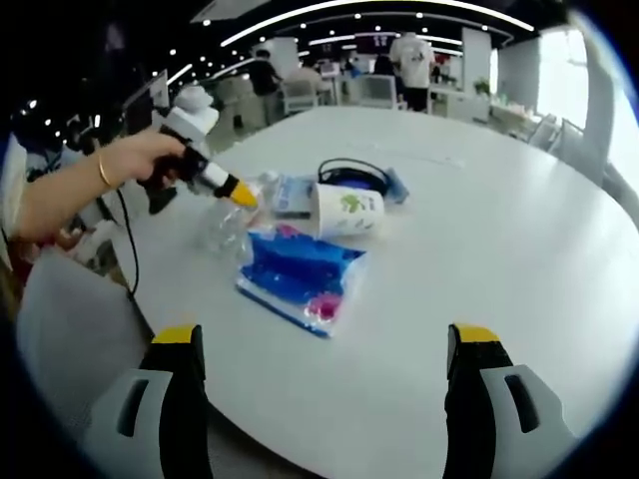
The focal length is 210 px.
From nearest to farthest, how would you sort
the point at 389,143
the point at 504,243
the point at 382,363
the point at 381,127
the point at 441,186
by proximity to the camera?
the point at 382,363 → the point at 504,243 → the point at 441,186 → the point at 389,143 → the point at 381,127

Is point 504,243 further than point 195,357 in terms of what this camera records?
Yes

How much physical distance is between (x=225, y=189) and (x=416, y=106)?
2.669 m

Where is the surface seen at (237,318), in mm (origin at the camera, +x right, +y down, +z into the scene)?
(-95, 91, 206)

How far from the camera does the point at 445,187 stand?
343mm

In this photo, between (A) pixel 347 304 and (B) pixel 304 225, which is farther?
(B) pixel 304 225

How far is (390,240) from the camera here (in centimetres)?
26.4

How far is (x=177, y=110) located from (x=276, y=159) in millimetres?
337

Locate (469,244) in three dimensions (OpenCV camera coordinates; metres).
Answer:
(0.199, 0.012, 0.239)

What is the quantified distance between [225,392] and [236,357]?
40 millimetres

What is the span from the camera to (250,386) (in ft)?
0.492

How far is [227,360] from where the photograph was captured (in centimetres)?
16.9

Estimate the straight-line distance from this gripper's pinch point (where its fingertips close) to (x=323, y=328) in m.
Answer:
0.068

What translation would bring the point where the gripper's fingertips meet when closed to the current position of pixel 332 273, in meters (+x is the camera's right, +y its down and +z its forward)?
(-0.003, -0.020, 0.069)

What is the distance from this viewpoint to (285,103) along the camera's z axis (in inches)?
104.17

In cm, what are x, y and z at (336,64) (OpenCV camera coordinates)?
(21.2, -273.7, 255.0)

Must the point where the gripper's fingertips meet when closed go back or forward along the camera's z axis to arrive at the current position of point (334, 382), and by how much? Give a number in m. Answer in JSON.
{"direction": "forward", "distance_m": 0.023}

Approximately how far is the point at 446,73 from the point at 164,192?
523.2 centimetres

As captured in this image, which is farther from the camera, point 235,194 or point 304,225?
point 304,225

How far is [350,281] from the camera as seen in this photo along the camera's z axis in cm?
22.8

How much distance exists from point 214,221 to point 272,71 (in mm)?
3394

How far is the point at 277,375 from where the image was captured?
0.521 ft

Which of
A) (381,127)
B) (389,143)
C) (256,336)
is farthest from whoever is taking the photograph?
(381,127)

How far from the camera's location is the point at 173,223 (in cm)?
36.5

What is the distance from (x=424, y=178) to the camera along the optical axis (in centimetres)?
37.1

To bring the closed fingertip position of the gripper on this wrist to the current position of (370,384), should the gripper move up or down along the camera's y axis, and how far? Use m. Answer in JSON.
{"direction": "down", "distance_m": 0.071}

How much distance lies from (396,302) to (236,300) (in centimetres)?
17.8
